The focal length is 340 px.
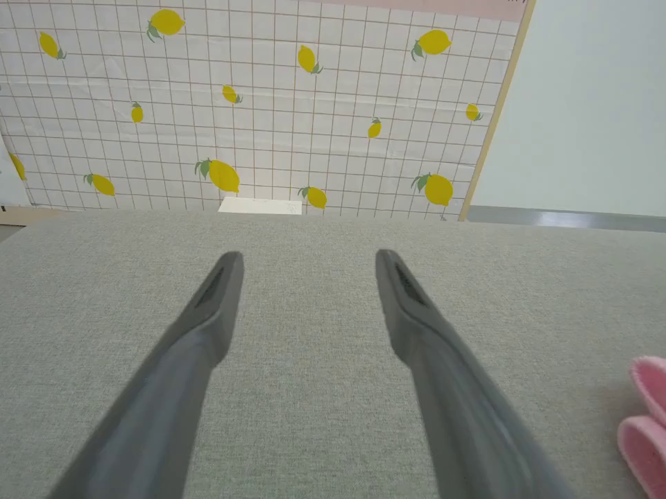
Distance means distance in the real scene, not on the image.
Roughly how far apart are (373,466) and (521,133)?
1.144 metres

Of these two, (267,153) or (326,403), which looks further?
(267,153)

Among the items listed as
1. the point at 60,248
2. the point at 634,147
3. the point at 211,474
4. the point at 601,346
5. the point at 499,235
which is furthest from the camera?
the point at 634,147

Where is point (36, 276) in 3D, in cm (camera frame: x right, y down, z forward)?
(-27.1, 2.5, 27.9)

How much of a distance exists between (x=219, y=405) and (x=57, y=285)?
197 mm

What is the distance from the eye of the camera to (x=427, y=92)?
2.648 ft

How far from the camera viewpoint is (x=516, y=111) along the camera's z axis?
1029 millimetres

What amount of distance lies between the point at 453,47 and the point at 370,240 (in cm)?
62.2

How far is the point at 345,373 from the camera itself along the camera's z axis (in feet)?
0.747

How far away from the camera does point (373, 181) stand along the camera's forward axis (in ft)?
3.024

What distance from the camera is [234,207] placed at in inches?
34.81

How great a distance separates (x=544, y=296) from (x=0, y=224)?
53.01 inches

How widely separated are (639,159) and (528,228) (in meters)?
1.050

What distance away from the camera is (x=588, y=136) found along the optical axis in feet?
3.591

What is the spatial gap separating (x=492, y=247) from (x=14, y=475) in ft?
1.428

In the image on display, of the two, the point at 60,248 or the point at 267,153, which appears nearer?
the point at 60,248

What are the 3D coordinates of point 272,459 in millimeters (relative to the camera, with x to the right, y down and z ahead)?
(-32, 112, 180)

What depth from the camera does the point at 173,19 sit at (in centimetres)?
66.5

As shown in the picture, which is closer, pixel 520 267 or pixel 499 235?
pixel 520 267

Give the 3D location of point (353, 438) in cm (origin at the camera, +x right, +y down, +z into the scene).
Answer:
(1.1, 10.7, 19.5)

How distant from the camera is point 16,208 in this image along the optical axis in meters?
0.879

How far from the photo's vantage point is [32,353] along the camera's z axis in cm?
21.2

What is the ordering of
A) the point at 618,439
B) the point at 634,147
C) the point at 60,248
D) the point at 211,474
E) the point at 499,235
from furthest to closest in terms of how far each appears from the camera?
1. the point at 634,147
2. the point at 499,235
3. the point at 60,248
4. the point at 618,439
5. the point at 211,474
